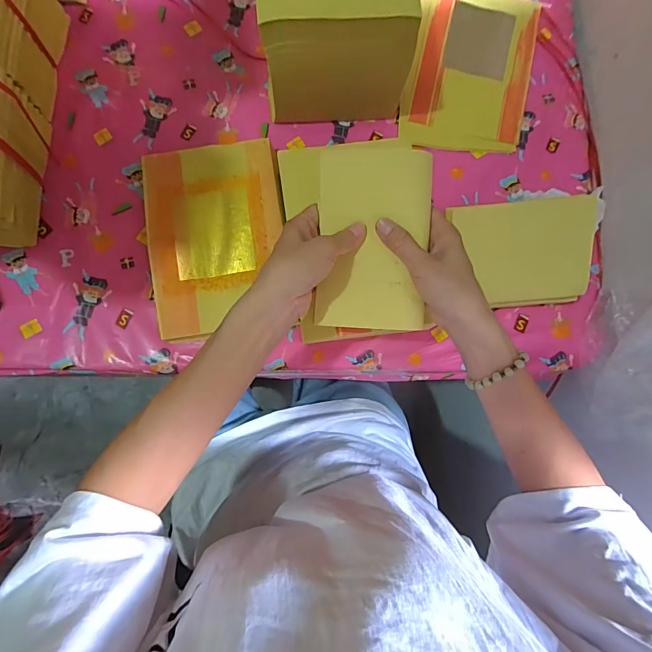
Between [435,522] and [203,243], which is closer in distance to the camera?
[435,522]

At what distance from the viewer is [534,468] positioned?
0.33 metres

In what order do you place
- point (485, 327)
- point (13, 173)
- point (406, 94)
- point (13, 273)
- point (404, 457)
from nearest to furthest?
1. point (485, 327)
2. point (13, 173)
3. point (13, 273)
4. point (406, 94)
5. point (404, 457)

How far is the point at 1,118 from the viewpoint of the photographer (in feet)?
1.24

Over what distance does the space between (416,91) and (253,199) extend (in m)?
0.28

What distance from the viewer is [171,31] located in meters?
0.49

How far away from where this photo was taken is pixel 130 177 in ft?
1.51

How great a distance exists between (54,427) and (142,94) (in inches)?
43.33

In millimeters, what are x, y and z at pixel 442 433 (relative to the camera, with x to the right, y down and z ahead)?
(331, 304, 1026)

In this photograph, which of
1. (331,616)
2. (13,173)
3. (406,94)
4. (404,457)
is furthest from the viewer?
(404,457)

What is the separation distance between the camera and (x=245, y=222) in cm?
43.7

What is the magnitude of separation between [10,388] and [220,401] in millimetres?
1186

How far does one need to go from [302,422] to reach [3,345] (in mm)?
402

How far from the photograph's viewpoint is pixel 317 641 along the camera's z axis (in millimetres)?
192

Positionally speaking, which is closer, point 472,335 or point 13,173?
point 472,335

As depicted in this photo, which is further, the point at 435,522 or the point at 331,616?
the point at 435,522

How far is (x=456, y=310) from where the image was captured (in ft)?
1.04

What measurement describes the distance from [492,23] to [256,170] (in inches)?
16.02

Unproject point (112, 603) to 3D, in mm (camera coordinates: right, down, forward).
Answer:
(-131, 171, 223)

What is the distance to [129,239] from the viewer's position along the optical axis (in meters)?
0.45

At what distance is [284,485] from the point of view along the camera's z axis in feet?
1.50

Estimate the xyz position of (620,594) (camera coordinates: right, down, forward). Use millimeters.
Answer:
(198, 180, 243)

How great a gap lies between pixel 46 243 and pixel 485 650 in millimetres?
567
